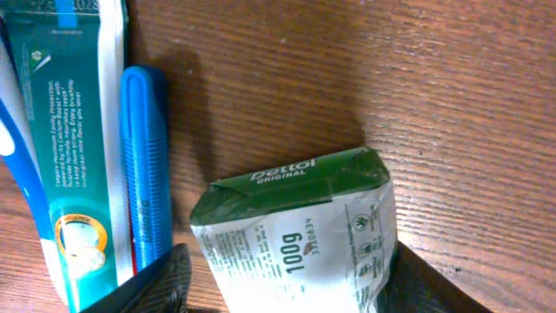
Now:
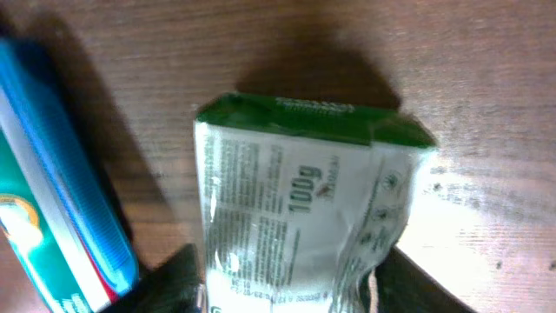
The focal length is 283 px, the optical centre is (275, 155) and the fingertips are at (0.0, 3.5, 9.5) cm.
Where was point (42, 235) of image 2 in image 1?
[103, 260]
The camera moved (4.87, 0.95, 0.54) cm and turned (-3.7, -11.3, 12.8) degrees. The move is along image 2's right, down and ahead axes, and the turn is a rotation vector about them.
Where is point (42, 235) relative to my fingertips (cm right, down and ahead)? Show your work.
In image 1: (103, 260)
Lens distortion: small
Corrected for the turn = (103, 260) rotated by (3.7, 11.3, -12.8) degrees = (196, 258)
Shift in x = 196 − 42 = 154 px
Pixels from centre = 196 − 275 = -79 px
Depth = (focal length × move right − pixels from centre × move ahead) / shift = (283 × 4.87 − (-79) × 0.54) / 154 = (1378.21 − (-42.66)) / 154 = 1420.87 / 154 = 9.2 cm
Right of the camera = (x − centre x) × depth / focal length = (42 − 275) × 9.2 / 283 = -7.6 cm
Down from the camera = (y − centre y) × depth / focal length = (235 − 155) × 9.2 / 283 = 2.6 cm
From the fingertips = (right, down, depth) − fingertips = (-7.6, 2.6, 9.2) − (0.0, 3.5, 9.5) = (-7.6, -0.9, -0.3) cm
If I closed now, would that point be between the fingertips? no
